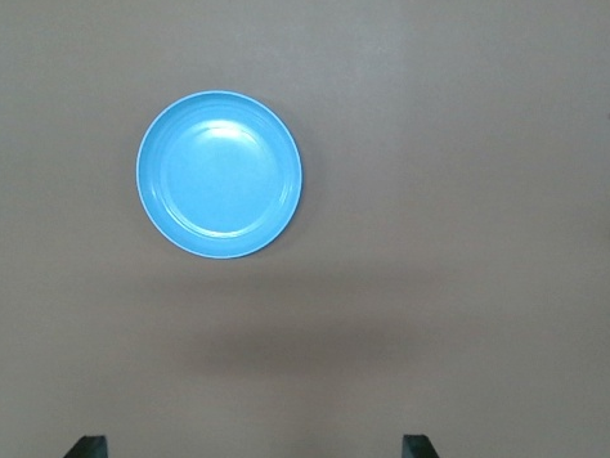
Query: I want to know how far the point at x=267, y=395 is from the point at x=318, y=420. In cm, please.
Result: ~7.9 centimetres
Query: Give the pixel coordinates of a blue plate.
Result: x=219, y=175
Query: From where this photo was taken, how far away is the point at x=232, y=447 in cm?
Result: ~67.9 centimetres
